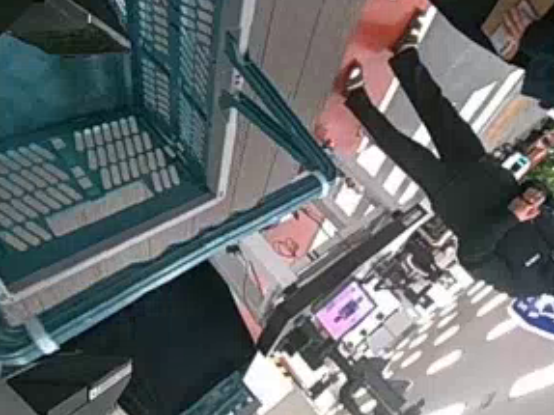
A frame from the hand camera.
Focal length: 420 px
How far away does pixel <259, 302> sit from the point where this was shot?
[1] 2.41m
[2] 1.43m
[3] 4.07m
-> 1
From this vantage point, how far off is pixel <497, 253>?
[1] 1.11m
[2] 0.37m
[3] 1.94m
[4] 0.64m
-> 3
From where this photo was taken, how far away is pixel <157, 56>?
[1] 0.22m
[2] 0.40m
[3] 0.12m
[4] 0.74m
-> 2
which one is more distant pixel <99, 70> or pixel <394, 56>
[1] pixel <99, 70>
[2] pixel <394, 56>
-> 2
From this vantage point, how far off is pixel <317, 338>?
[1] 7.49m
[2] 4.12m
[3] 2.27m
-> 3
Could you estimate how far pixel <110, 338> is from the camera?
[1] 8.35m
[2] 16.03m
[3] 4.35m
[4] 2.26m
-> 4
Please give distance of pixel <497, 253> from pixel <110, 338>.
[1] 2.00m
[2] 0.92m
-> 1
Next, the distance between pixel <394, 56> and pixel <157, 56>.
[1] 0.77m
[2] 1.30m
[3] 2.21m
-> 3
